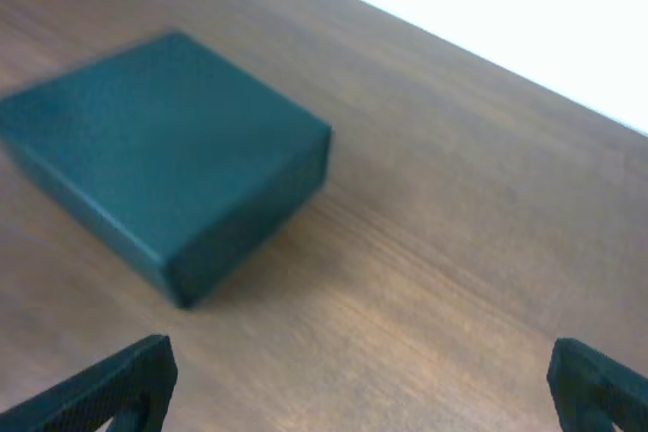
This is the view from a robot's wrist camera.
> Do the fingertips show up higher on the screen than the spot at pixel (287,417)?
yes
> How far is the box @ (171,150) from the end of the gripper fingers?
26.7 centimetres
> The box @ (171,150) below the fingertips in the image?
no
